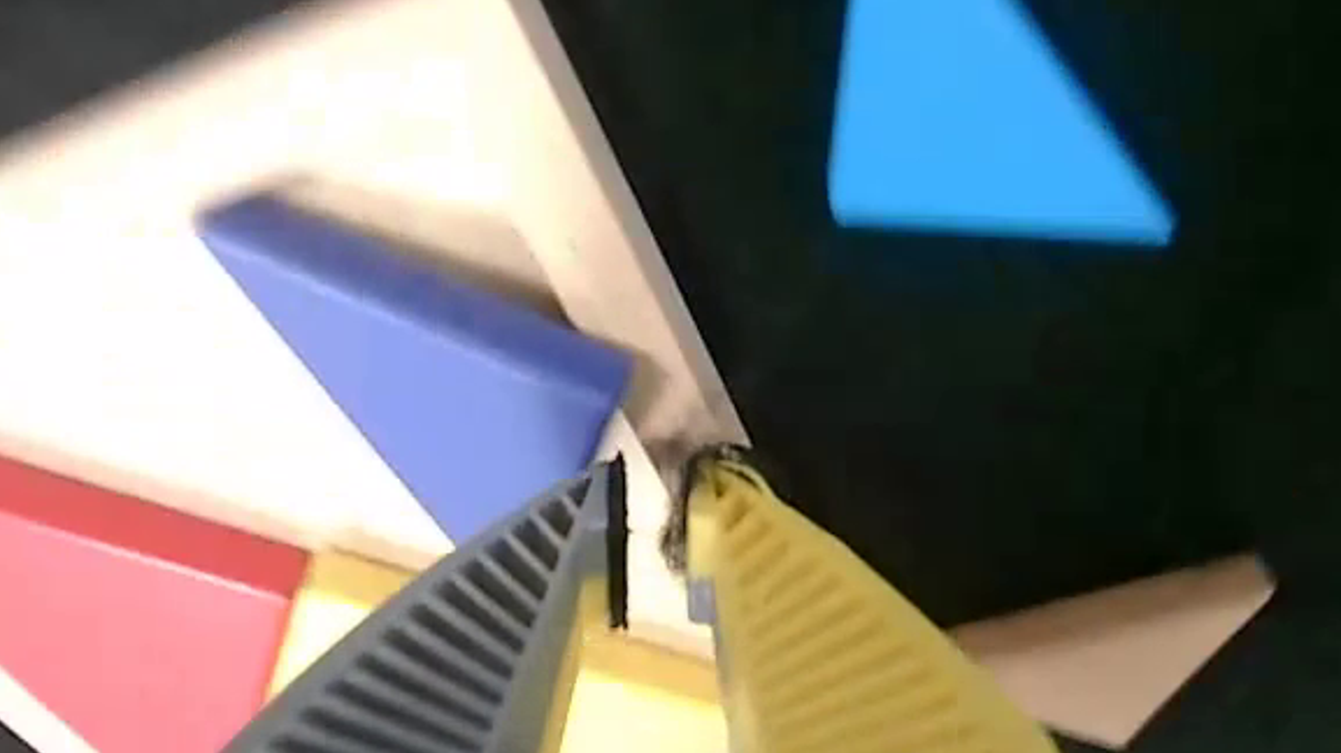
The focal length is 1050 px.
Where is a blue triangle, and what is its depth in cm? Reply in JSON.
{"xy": [967, 133], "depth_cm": 10.1}
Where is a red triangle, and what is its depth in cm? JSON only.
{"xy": [135, 614], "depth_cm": 14.0}
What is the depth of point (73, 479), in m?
0.136
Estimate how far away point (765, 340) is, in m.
0.117
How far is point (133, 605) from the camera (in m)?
0.139
